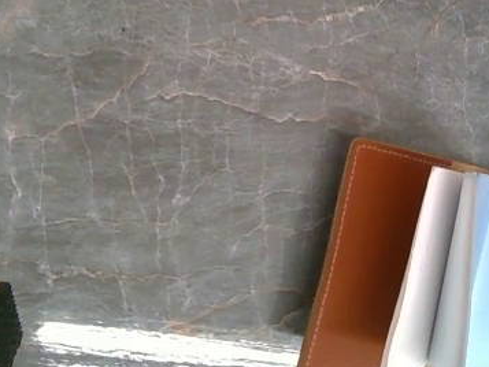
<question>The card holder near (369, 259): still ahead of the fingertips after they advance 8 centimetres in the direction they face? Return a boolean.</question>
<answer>True</answer>
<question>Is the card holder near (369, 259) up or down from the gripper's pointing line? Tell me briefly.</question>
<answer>The gripper should go down.</answer>
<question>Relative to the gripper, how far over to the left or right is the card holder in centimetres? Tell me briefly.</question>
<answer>4.0 centimetres right or so.</answer>
